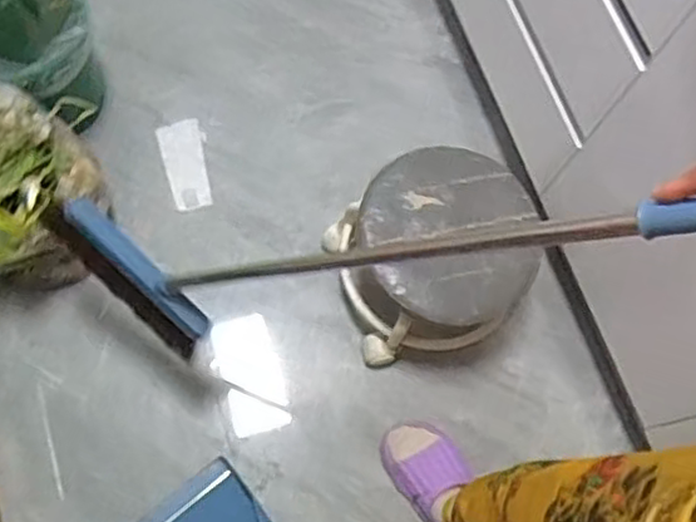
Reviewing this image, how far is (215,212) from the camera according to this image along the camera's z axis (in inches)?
53.99

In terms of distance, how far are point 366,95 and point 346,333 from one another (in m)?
0.493

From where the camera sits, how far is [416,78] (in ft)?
4.960

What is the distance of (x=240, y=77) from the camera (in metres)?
1.492

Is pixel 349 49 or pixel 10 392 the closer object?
pixel 10 392

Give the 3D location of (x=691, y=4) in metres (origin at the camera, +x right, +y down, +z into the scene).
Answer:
(0.367, -0.274, 0.812)

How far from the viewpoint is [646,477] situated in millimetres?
575

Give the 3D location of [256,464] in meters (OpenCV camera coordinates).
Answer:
(-0.148, 0.328, 1.222)

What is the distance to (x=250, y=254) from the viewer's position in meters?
1.335

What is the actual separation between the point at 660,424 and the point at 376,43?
0.888 metres

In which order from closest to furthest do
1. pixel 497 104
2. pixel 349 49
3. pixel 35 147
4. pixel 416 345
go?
pixel 35 147 < pixel 416 345 < pixel 497 104 < pixel 349 49

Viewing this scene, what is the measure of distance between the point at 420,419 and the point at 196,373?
38.2 cm

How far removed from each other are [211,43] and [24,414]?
2.593 ft

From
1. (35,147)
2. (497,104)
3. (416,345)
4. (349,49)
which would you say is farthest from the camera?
(349,49)

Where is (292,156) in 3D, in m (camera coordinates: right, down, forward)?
(-0.106, -0.201, 1.434)

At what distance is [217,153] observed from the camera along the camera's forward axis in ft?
4.700

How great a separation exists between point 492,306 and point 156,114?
2.490ft

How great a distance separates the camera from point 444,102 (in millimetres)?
1497

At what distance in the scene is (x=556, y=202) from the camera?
123.0 centimetres

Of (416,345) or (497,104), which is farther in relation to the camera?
(497,104)

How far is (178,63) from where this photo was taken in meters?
1.482

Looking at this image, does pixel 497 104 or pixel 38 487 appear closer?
pixel 38 487

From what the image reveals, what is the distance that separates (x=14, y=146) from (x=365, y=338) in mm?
633
